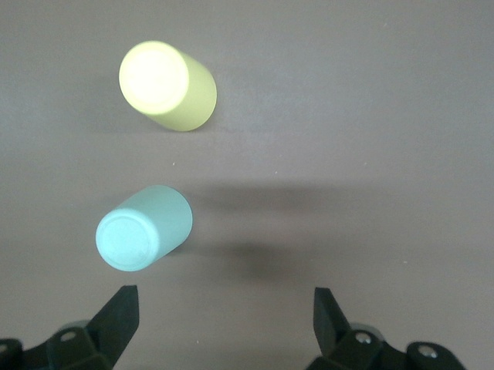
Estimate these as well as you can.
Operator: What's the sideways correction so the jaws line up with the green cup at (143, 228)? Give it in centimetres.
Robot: It comes to 7.6 cm left.
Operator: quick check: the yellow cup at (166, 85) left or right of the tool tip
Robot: Left, I think.
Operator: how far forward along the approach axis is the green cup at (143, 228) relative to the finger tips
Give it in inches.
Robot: The green cup at (143, 228): 3.4 in.
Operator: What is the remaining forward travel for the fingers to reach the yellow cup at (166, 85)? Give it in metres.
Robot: About 0.086 m along the axis.
